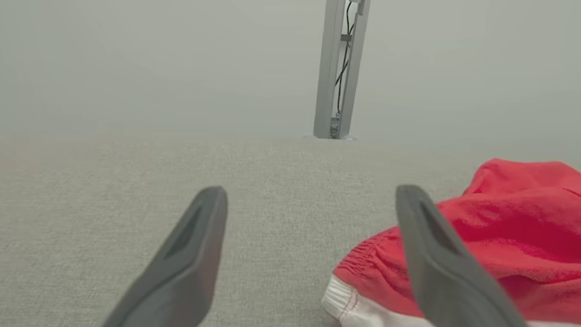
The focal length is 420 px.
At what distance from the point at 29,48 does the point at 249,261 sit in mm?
668

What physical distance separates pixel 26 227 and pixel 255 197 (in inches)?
6.45

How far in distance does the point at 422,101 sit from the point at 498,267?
0.630m

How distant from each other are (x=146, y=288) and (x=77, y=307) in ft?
0.668

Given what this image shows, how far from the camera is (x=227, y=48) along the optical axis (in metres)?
0.739

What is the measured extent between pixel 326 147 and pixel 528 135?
1.831 ft

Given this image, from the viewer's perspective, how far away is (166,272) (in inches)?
3.03

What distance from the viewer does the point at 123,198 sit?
345 millimetres

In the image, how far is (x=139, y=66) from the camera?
0.752 metres

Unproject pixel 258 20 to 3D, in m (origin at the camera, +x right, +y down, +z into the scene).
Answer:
(-0.053, -0.240, 0.716)

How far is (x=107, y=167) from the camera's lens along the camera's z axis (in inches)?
15.48

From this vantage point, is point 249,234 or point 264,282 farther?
point 249,234

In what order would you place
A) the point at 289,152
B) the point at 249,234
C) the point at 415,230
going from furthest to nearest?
the point at 289,152 → the point at 249,234 → the point at 415,230

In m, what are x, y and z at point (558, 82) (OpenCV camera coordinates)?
(0.503, -0.153, 0.765)

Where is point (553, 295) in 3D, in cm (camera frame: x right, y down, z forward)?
(13.4, 6.8, 20.7)

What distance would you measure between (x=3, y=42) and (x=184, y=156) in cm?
52.7

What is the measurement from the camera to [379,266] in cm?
20.4

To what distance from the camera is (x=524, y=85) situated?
76.9cm

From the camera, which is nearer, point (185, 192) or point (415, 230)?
point (415, 230)

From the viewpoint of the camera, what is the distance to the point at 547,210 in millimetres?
237

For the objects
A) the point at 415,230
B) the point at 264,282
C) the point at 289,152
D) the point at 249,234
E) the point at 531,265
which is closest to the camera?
the point at 415,230

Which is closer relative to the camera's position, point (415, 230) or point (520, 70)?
point (415, 230)

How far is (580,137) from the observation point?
2.670 ft
